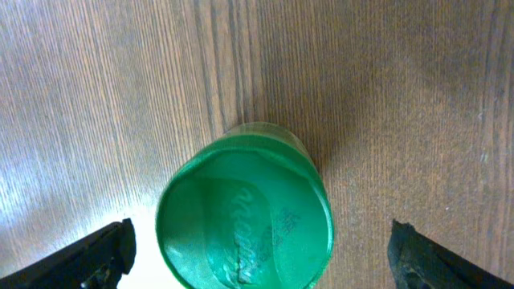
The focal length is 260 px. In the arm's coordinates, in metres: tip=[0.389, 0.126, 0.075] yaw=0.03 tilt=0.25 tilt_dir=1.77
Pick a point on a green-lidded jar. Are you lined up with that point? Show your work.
Green-lidded jar: pixel (245, 225)
Going straight down, the gripper lands at: (254, 238)
Offset right in the picture ≈ -0.004 m
Offset up in the picture ≈ 0.005 m
Picture right, in the arm's axes = (cos(yaw), sin(yaw)) = (cos(0.03), sin(0.03)) = (1.000, 0.030)
Picture up, in the arm's axes = (-sin(yaw), cos(yaw)) = (-0.030, 1.000)
Move = offset right · picture right + offset up · picture up = -0.004 · (1.000, 0.030) + 0.005 · (-0.030, 1.000) = (-0.004, 0.005) m
Goal = tip + move = (0.389, 0.126) + (-0.004, 0.005) = (0.385, 0.131) m
Length of the move = √((-0.004)² + 0.005²) = 0.006 m
Lined up (within 0.02 m)? 0.006 < 0.02, so yes
